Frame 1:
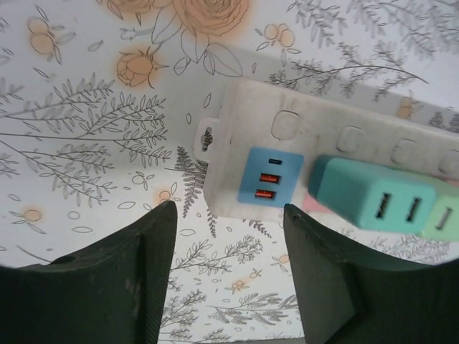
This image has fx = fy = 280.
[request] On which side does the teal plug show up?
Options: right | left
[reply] right
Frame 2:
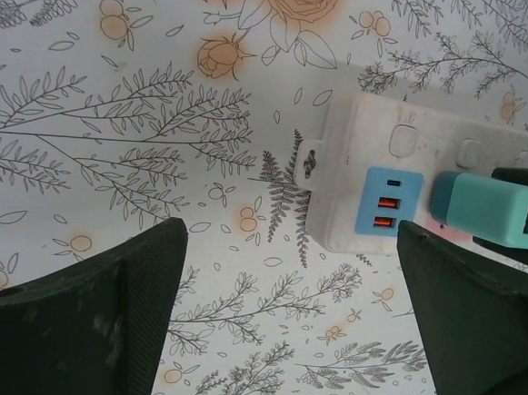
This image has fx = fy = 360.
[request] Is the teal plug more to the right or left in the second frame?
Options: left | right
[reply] right
